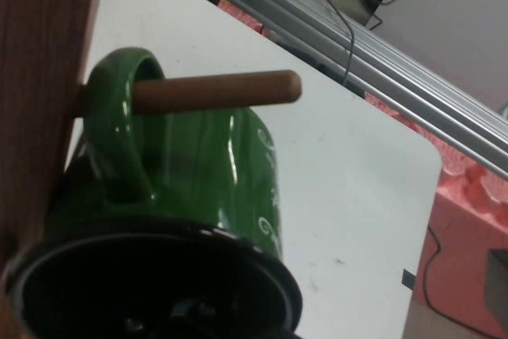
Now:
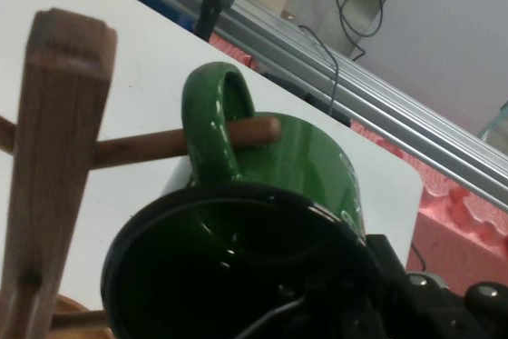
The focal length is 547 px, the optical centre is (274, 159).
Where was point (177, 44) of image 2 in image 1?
[183, 6]
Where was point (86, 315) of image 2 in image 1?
hidden
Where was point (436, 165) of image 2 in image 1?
[454, 142]
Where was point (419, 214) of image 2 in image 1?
[436, 193]
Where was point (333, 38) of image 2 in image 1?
[349, 6]
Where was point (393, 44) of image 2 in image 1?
[412, 13]
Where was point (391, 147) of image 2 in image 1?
[407, 122]
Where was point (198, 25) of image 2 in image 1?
out of view
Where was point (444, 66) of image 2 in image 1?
[465, 38]
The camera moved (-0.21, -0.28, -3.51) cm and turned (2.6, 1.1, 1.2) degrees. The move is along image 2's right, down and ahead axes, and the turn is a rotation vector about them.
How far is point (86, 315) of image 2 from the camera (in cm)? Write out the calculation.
In image 1: hidden, so can't triangulate
Depth ≈ 26.9 cm
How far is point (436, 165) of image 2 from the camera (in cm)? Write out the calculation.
In image 1: (454, 142)
Lens distortion: small
With the camera's turn undone = (454, 142) rotated by (-2.6, -1.1, -1.2) degrees = (442, 163)
Shift in x = 442 − 436 = 6 px, too small to triangulate
Depth ≈ 90.6 cm
